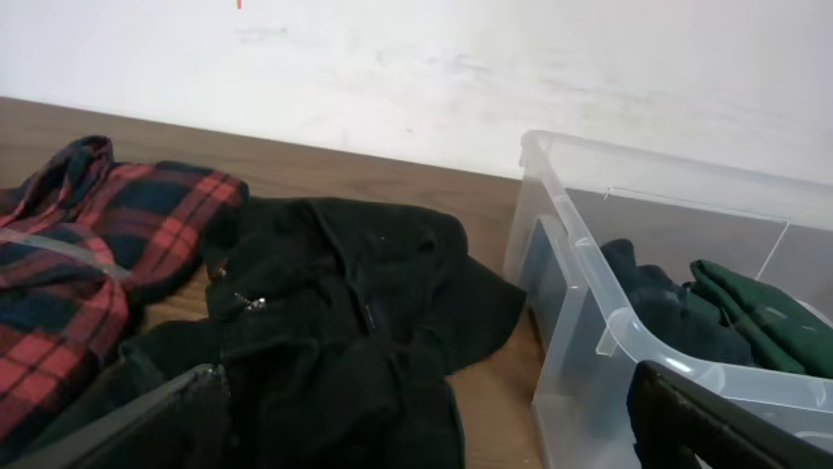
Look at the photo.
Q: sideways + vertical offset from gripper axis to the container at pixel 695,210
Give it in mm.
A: right: 268 and down: 84
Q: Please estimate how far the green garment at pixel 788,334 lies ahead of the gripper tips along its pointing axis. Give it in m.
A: 0.168
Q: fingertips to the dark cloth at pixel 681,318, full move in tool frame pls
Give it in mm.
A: right: 187, down: 112 and forward: 172
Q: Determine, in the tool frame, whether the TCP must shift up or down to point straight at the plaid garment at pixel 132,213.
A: down
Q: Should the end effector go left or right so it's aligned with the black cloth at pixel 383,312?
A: left
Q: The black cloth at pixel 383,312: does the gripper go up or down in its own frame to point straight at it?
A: down
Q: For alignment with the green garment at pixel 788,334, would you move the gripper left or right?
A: right
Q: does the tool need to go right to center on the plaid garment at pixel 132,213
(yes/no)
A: No.
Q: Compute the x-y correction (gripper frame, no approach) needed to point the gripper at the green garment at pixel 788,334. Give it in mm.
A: right: 265 and down: 123
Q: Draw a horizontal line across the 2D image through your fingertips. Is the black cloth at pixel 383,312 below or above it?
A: Above.
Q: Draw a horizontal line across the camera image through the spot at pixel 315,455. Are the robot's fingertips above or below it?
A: Above.
